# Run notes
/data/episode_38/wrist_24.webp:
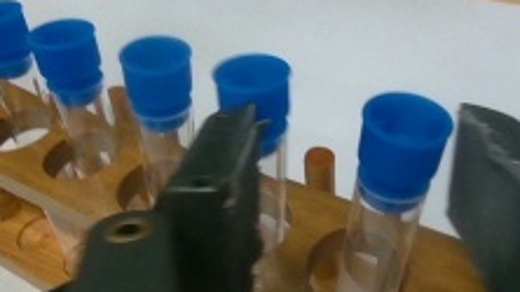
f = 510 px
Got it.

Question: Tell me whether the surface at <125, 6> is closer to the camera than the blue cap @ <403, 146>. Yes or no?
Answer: No.

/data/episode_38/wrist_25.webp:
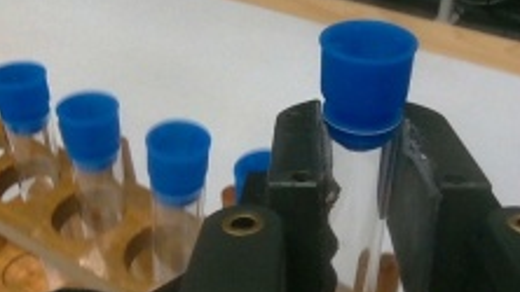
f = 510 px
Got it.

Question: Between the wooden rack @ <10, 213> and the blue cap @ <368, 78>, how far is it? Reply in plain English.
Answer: Straight-line distance, the blue cap @ <368, 78> to the wooden rack @ <10, 213>: 14.1 centimeters.

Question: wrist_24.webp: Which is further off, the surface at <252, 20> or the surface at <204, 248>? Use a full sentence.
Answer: Between the surface at <252, 20> and the surface at <204, 248>, the one lying at greater depth is the surface at <252, 20>.

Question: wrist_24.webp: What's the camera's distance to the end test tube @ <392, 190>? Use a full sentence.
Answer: The camera is separated from the end test tube @ <392, 190> by 9.2 centimeters.

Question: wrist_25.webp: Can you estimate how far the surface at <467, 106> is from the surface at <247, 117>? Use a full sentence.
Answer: The vector from the surface at <247, 117> to the surface at <467, 106> has a length of 15.4 centimeters.

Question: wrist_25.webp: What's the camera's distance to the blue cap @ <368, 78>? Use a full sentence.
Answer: In camera coordinates, the blue cap @ <368, 78> has a depth of 6.6 centimeters.

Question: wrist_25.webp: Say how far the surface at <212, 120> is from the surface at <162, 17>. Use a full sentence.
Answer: The 3D distance between the surface at <212, 120> and the surface at <162, 17> comes to 16.5 centimeters.

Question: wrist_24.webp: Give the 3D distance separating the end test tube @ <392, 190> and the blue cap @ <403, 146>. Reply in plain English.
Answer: Straight-line distance, the end test tube @ <392, 190> to the blue cap @ <403, 146>: 1.4 centimeters.

